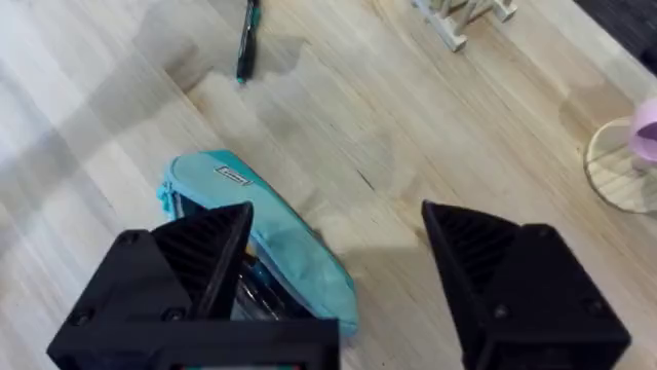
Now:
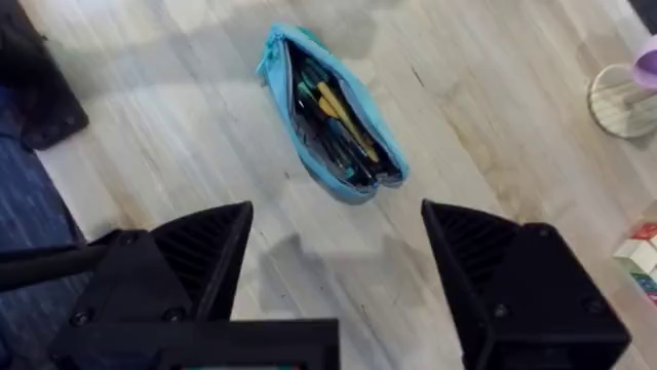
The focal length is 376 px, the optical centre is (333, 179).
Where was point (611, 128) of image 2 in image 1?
[623, 205]
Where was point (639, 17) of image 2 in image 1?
[631, 55]
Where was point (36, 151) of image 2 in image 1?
out of view
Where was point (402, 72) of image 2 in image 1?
[346, 177]
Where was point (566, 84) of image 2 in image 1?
[553, 156]
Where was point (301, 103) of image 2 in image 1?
hidden
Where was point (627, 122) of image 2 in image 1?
[643, 194]
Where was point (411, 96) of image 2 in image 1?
[360, 205]
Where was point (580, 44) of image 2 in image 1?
[563, 103]
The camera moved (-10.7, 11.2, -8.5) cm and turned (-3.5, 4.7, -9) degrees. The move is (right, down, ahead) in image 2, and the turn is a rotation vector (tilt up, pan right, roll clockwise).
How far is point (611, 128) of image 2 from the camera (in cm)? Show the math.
In image 1: (623, 205)
Lens distortion: small
Corrected for the turn = (623, 205) rotated by (3.5, -4.7, 9) degrees = (570, 221)
Disparity in y = 221 − 128 = 93 px
Pixels from centre = 221 − 179 = 42 px
Depth = (focal length × move down − pixels from centre × move ahead) ÷ disparity = (376 × 11.2 − 42 × (-8.5)) ÷ 93 = (4211.2 − (-357)) ÷ 93 = 4568.2 ÷ 93 = 49.1 cm
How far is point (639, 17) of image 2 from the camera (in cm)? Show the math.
In image 1: (631, 55)
Lens distortion: small
Corrected for the turn = (631, 55) rotated by (3.5, -4.7, 9) degrees = (605, 82)
Disparity in y = 82 − 17 = 65 px
Pixels from centre = 82 − 179 = -97 px
Depth = (focal length × move down − pixels from centre × move ahead) ÷ disparity = (376 × 11.2 − (-97) × (-8.5)) ÷ 65 = (4211.2 − 824.5) ÷ 65 = 3386.7 ÷ 65 = 52.1 cm
